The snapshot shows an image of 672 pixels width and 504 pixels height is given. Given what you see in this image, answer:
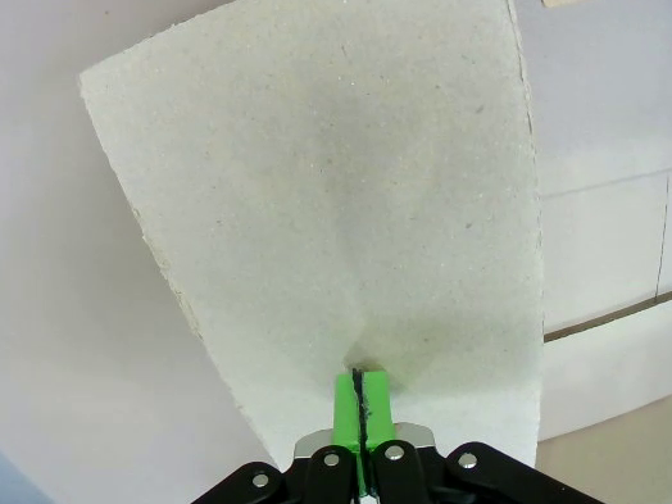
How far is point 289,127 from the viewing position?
109mm

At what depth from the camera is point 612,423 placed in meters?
0.317

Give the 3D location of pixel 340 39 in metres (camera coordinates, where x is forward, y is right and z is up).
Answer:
(0.097, 0.001, 0.048)

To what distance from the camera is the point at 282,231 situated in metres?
0.124

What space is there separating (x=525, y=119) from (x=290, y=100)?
0.184ft

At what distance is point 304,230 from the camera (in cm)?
12.4

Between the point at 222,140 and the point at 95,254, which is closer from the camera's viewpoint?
the point at 222,140

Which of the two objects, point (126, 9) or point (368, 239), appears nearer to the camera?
point (368, 239)

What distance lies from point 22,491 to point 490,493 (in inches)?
123.66

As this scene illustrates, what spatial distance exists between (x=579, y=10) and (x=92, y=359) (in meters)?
0.354

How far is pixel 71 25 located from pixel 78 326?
0.188m

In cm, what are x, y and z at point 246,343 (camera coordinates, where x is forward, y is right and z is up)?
(14.8, -2.9, -3.0)

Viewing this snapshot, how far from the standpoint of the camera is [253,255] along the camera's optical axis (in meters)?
0.129

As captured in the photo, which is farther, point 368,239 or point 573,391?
point 573,391

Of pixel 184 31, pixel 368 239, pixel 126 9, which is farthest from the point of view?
pixel 126 9

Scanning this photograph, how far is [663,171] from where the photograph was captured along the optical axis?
0.213m

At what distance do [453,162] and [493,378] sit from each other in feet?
0.253

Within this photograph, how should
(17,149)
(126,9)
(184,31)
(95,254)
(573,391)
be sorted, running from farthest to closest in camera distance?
1. (573,391)
2. (95,254)
3. (17,149)
4. (126,9)
5. (184,31)

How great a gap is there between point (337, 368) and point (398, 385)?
0.070 feet

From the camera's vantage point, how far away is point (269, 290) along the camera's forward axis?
13.5 cm

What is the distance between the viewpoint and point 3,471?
1.997 meters

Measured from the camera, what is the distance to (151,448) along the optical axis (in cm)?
33.7

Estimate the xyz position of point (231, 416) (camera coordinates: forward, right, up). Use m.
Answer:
(0.311, -0.074, -0.117)
